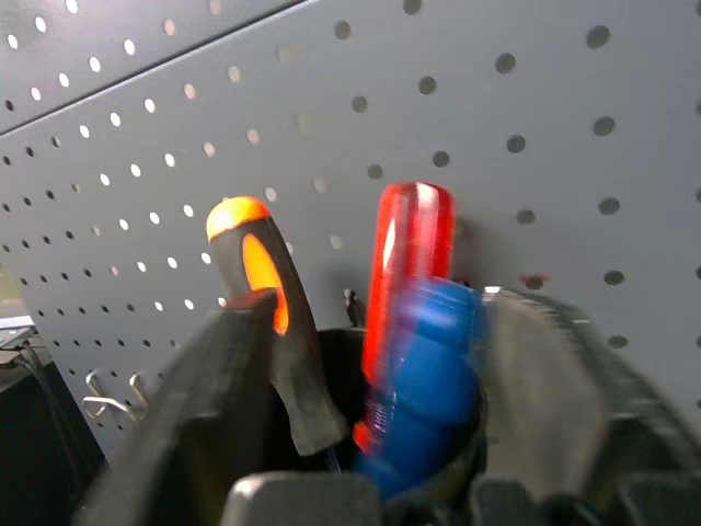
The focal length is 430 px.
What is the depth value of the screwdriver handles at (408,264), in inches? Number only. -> 5.6
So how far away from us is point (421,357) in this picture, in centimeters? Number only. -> 11.5
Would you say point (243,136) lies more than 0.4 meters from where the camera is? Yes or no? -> No.
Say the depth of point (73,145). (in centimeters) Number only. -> 23.1
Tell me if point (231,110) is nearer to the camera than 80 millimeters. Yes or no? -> No.
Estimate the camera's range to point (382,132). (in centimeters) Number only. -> 15.8
